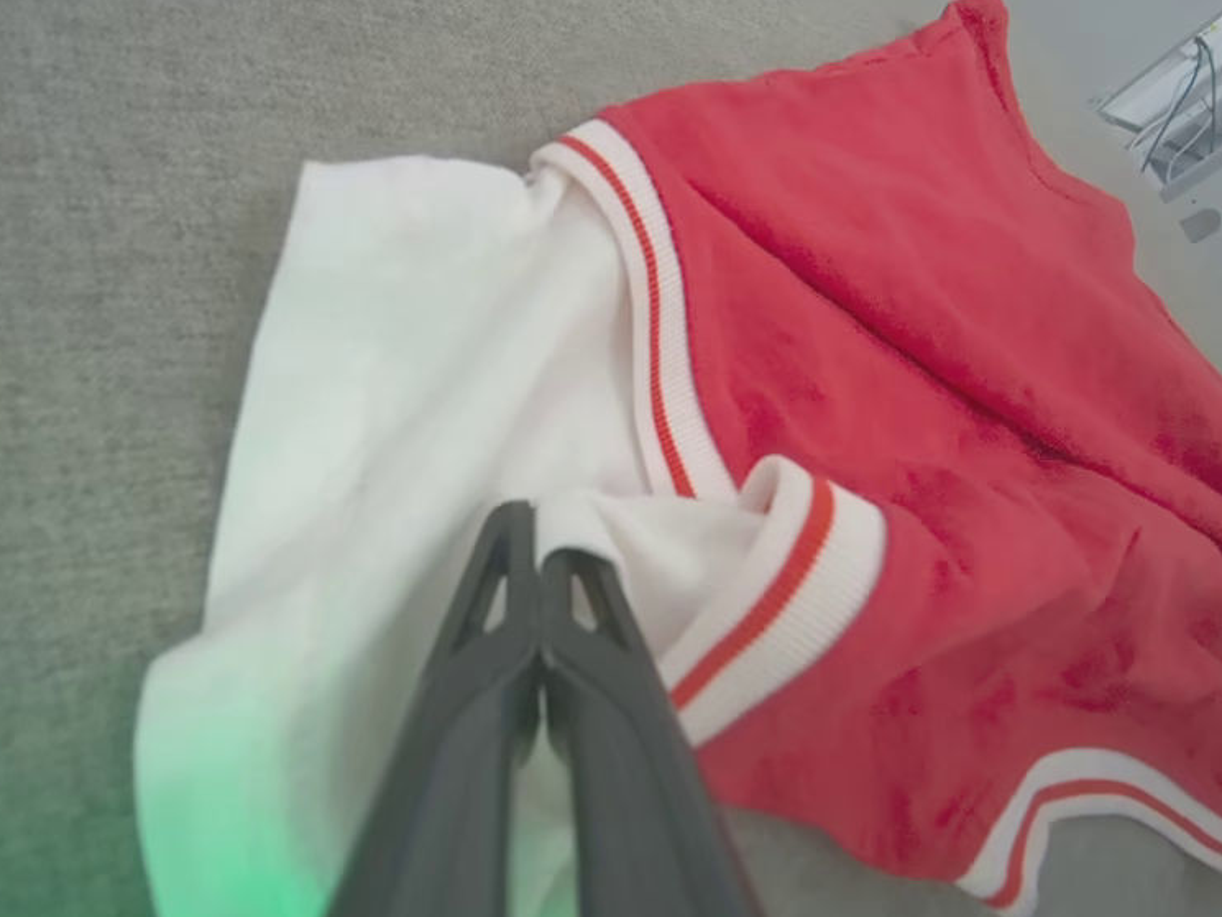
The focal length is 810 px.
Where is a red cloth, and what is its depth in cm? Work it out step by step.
Position in the image: (943, 354)
Endpoints: (848, 59), (1075, 803)
Span in pixels = √((1075 - 848)² + (803 - 59)²) = 778 px
True span ≈ 18.9 cm
Distance = focal length · true span / span in pixels = 810 · 18.9 / 778 = 19.7 cm
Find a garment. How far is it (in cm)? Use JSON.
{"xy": [784, 428], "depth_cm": 14.8}
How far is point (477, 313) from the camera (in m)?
0.116
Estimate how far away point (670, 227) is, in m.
0.145
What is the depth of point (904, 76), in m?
0.243
